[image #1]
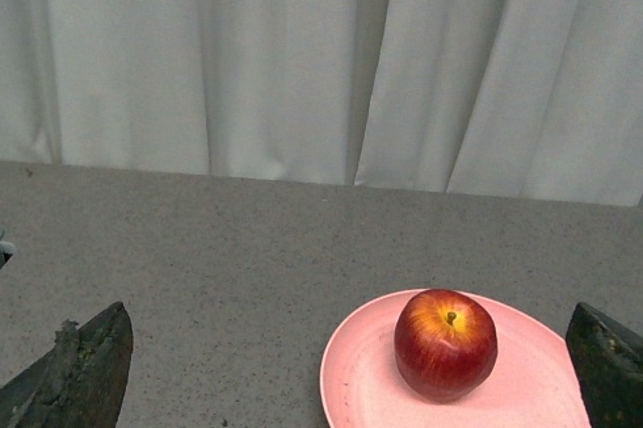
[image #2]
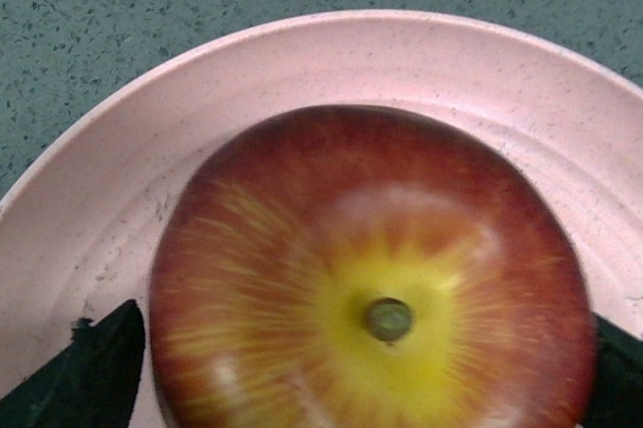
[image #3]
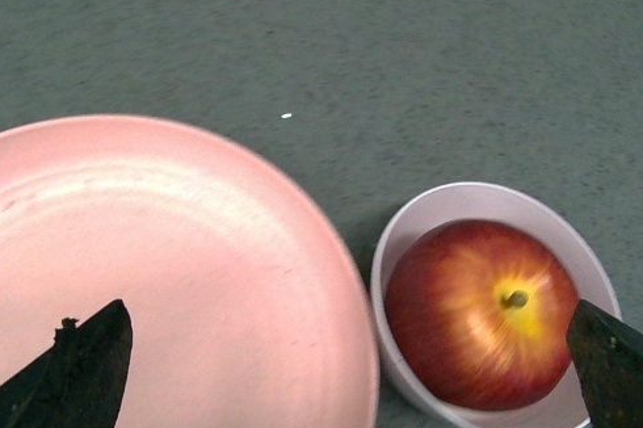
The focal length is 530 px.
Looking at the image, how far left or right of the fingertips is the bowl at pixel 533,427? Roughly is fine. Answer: right by 9cm
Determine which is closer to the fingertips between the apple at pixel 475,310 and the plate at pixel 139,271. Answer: the apple
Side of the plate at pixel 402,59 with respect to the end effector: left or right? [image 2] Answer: right
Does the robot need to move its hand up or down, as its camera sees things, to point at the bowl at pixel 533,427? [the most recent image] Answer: down
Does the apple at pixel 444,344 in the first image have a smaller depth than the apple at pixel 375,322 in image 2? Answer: no
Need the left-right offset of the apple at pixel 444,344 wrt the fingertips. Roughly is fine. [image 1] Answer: right by 10cm
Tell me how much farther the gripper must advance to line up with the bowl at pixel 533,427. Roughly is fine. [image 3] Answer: about 6cm
